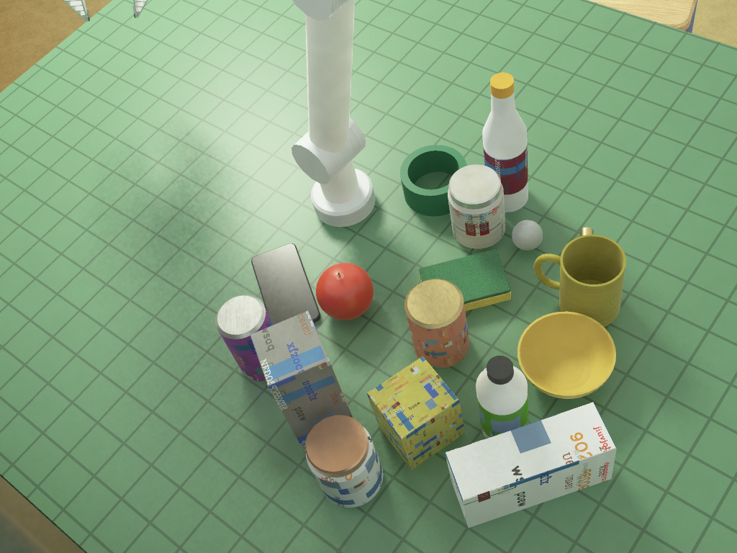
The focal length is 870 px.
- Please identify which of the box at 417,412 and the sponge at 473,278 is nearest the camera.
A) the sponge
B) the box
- B
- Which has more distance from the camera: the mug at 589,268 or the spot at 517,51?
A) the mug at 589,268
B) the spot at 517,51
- B
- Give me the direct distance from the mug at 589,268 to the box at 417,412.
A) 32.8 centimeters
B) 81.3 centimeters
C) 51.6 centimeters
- A
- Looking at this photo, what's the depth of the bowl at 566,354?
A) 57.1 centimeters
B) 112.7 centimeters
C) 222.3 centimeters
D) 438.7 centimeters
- B
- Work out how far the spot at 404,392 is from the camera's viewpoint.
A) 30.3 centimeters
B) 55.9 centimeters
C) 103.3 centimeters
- C
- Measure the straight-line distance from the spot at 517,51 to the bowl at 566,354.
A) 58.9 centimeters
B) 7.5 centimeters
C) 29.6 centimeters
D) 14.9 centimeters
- A
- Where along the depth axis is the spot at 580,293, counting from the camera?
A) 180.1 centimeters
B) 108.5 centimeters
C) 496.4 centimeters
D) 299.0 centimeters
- B
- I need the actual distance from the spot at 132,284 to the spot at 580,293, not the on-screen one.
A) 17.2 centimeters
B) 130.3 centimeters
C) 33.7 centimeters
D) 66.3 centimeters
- D
